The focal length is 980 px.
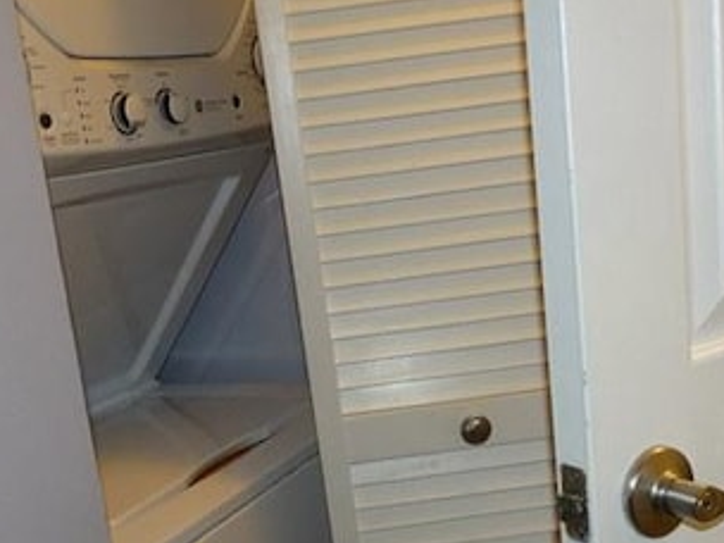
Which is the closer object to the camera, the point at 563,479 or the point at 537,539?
the point at 563,479

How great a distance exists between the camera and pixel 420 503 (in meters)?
1.29

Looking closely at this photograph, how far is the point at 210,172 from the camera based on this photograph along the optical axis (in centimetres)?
159

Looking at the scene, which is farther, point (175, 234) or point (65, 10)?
point (175, 234)

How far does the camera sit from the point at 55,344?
99 centimetres

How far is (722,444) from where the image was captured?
808 mm

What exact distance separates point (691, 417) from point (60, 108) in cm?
79

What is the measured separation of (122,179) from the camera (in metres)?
1.36

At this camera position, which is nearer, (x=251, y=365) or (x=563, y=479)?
(x=563, y=479)

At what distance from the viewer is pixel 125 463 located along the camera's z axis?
4.71 ft

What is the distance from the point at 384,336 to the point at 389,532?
0.27 m

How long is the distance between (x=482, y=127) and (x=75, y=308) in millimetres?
687

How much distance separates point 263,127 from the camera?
5.41 feet

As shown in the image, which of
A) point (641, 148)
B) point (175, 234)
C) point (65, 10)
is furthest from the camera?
point (175, 234)

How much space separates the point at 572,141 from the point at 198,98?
0.87 meters

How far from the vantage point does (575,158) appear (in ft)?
2.34

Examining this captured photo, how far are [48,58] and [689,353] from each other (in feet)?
2.61

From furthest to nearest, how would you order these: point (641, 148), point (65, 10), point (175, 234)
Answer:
point (175, 234)
point (65, 10)
point (641, 148)

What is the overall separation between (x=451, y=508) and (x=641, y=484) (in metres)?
0.56

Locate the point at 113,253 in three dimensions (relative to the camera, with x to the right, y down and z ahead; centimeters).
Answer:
(-38, -2, 151)

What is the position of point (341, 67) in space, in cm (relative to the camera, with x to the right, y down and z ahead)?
(-2, -24, 123)

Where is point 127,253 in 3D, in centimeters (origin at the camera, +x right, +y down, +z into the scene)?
(-36, -2, 155)

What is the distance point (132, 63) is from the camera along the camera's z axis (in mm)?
1342
